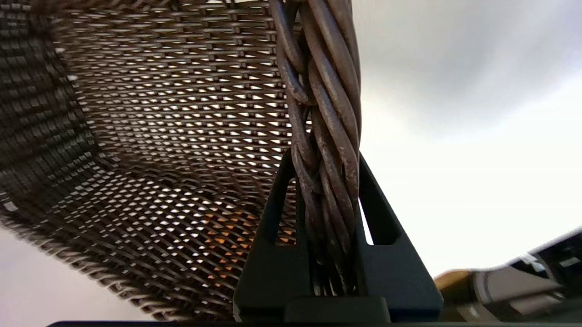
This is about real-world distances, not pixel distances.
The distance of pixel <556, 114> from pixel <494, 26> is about nine centimetres.
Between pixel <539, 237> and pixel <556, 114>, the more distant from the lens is pixel <539, 237>.
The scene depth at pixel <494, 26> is twenty-four centimetres.
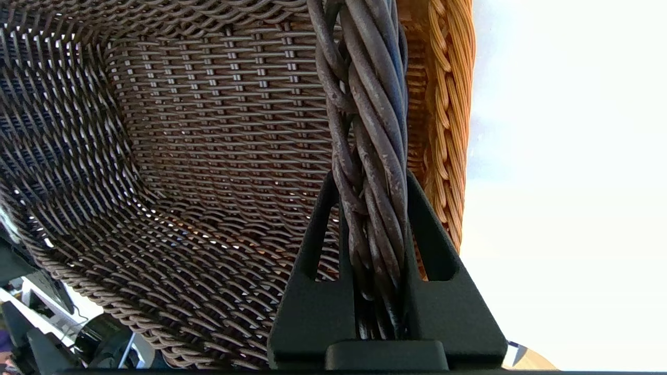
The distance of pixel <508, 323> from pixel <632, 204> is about fifteen centimetres.
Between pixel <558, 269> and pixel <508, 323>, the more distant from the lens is pixel <508, 323>.
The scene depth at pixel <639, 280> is twenty-five centimetres.
